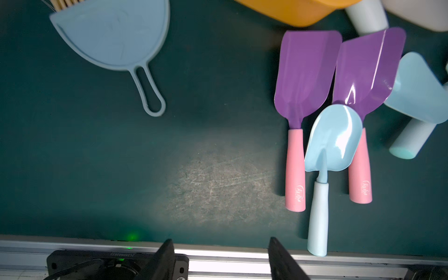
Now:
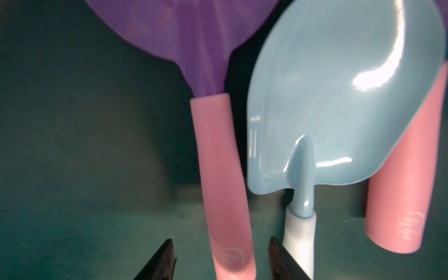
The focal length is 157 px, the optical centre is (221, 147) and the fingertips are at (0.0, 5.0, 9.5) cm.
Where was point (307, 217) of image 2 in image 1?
[324, 183]
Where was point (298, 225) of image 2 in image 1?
[320, 186]
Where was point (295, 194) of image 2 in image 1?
[319, 173]
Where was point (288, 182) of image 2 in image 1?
[317, 167]
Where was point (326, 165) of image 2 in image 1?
[331, 162]
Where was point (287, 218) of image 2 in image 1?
[315, 186]
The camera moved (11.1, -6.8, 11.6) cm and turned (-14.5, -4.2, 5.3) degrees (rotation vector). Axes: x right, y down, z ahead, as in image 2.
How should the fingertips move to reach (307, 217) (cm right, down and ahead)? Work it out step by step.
Same point in image 1: (324, 183)
Lens distortion: small
With the camera's turn undone = (324, 183) rotated by (14.5, 4.2, -5.3) degrees = (340, 133)
Disparity in y = 133 − 217 = -84 px
Pixels from centre = 133 − 147 = -14 px
Depth = (focal length × move down − pixels from centre × move ahead) ÷ disparity = (157 × (-6.8) − (-14) × 11.6) ÷ (-84) = (-1067.6 − (-162.4)) ÷ (-84) = -905.2 ÷ (-84) = 10.8 cm
Right of the camera ≈ 5.9 cm
Down from the camera ≈ 4.5 cm
Offset = (right, down, depth) − fingertips = (5.9, 4.5, 10.8) − (0.0, 5.0, 9.5) = (5.9, -0.5, 1.3) cm
Would the fingertips close on that exact spot? no
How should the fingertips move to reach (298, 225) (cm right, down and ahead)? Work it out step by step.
Same point in image 1: (320, 186)
Lens distortion: small
With the camera's turn undone = (320, 186) rotated by (14.5, 4.2, -5.3) degrees = (336, 136)
Disparity in y = 136 − 225 = -89 px
Pixels from centre = 136 − 147 = -11 px
Depth = (focal length × move down − pixels from centre × move ahead) ÷ disparity = (157 × (-6.8) − (-11) × 11.6) ÷ (-89) = (-1067.6 − (-127.6)) ÷ (-89) = -940 ÷ (-89) = 10.6 cm
Right of the camera ≈ 5.2 cm
Down from the camera ≈ 4.9 cm
Offset = (right, down, depth) − fingertips = (5.2, 4.9, 10.6) − (0.0, 5.0, 9.5) = (5.2, -0.1, 1.1) cm
Would the fingertips close on that exact spot? no
